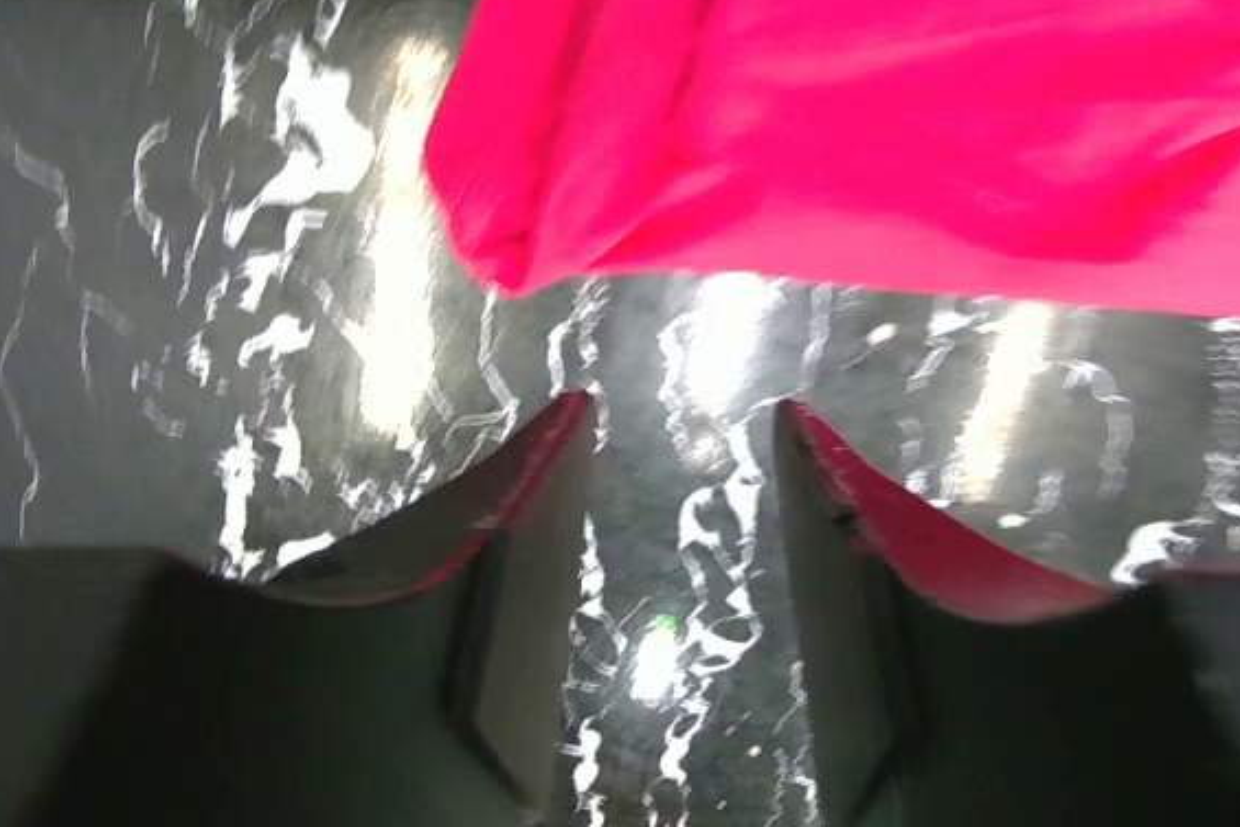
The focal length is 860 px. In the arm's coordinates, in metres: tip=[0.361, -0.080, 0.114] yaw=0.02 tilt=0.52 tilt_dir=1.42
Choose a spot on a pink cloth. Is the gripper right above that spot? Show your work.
Pink cloth: at (1026, 36)
Going straight down, the gripper lands at: (654, 262)
Offset right in the image ≈ 0.099 m
Offset up in the image ≈ 0.060 m
Image right, in the arm's axes = (cos(yaw), sin(yaw)) = (cos(0.02), sin(0.02)) = (1.000, 0.020)
Image up, in the arm's axes = (-sin(yaw), cos(yaw)) = (-0.020, 1.000)
Move = offset right × image right + offset up × image up = 0.099 × (1.000, 0.020) + 0.060 × (-0.020, 1.000) = (0.098, 0.062) m
New position = tip + move = (0.361, -0.080) + (0.098, 0.062) = (0.459, -0.018) m
Length of the move = √(0.098² + 0.062²) = 0.116 m
Lined up (within 0.02 m)? 0.116 ≥ 0.02, so no
